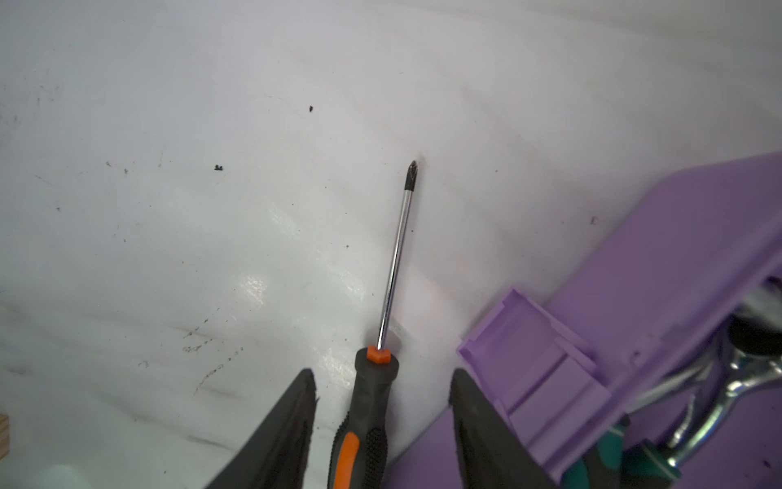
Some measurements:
Where would you grab the lilac case at column 563, row 364, its left or right side, to pull it out toward the nearest side edge of the image? Answer: right
Which way should the camera pan to push the lilac case at column 563, row 364 further from the centre of the view, right or left? Answer: left
